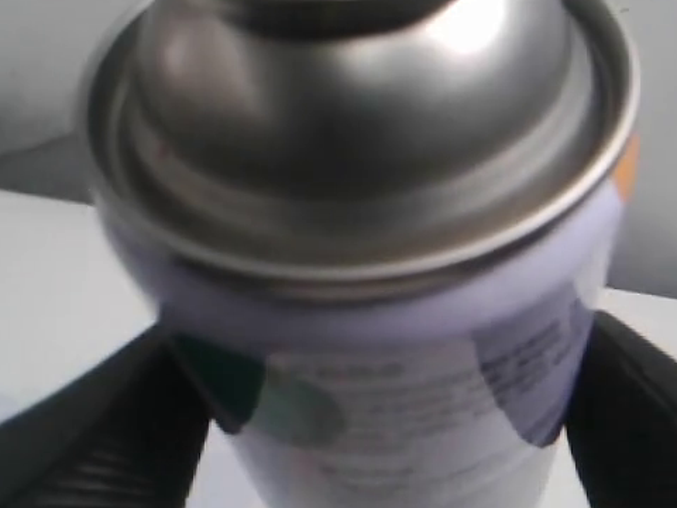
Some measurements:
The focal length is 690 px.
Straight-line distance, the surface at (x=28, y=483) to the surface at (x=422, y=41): 5.4 cm.
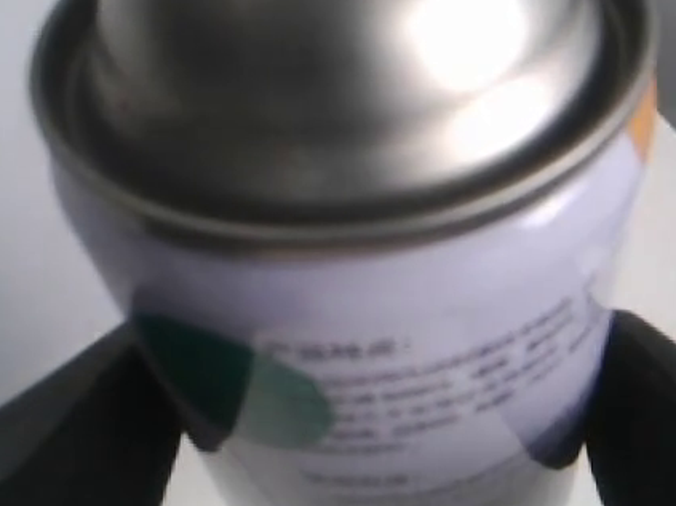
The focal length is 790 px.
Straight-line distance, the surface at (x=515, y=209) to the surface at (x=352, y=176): 1.4 cm.
